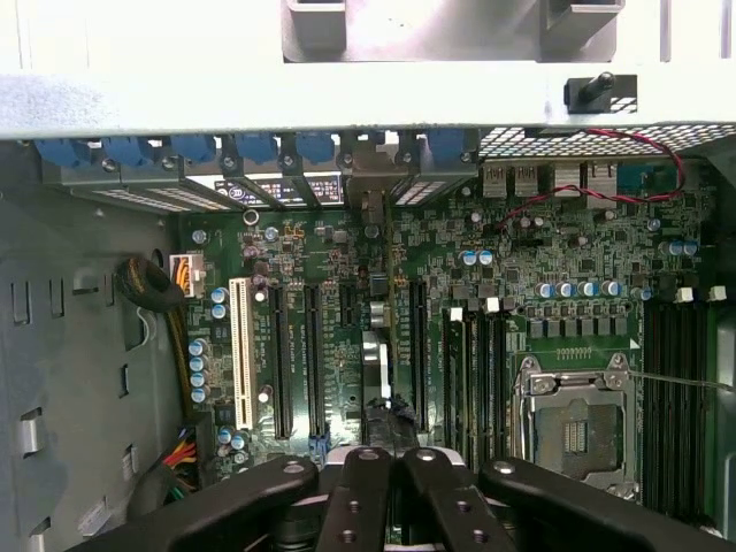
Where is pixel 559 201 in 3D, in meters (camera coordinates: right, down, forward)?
(0.114, -0.047, 0.267)

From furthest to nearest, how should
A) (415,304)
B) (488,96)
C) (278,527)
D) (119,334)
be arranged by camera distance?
(415,304)
(119,334)
(488,96)
(278,527)

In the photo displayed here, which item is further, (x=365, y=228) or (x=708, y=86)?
(x=365, y=228)

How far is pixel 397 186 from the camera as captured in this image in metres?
0.19

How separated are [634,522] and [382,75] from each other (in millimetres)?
111

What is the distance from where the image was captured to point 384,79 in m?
0.11

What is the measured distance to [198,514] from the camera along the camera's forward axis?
0.273ft

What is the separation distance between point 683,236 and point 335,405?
9.26 inches

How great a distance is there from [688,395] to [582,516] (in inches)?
9.78

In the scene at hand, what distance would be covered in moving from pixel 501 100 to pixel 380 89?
0.03 metres

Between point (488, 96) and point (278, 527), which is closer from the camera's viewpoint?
point (278, 527)

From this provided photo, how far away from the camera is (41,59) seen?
261 mm

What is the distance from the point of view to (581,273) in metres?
0.27

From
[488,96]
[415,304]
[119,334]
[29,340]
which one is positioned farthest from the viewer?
[415,304]

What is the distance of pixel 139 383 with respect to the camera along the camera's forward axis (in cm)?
22.2

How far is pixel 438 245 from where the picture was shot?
26.8 cm

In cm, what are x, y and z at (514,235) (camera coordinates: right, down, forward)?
(8.7, -2.7, 26.8)

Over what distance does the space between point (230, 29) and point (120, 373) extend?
0.21 m

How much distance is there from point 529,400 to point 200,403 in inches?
7.70

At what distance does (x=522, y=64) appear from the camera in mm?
115

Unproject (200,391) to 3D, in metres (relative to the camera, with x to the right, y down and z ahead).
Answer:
(-0.096, 0.064, 0.260)

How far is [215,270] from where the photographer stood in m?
0.26

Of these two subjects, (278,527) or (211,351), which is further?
(211,351)
